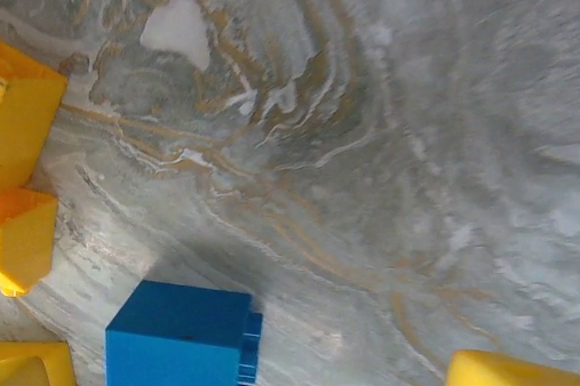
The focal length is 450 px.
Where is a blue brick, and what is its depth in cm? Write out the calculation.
Pixel: (181, 342)
Edges: (106, 348), (256, 368)
Apparent span = sqrt((256 - 106)**2 + (368 - 348)**2) = 151 px
Physical span ~ 4.3 cm
Distance = focal length * physical span / apparent span = 450 * 4.3 / 151 = 12.8 cm
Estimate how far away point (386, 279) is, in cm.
14.3
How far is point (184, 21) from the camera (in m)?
0.13
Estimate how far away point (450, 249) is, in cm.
13.8
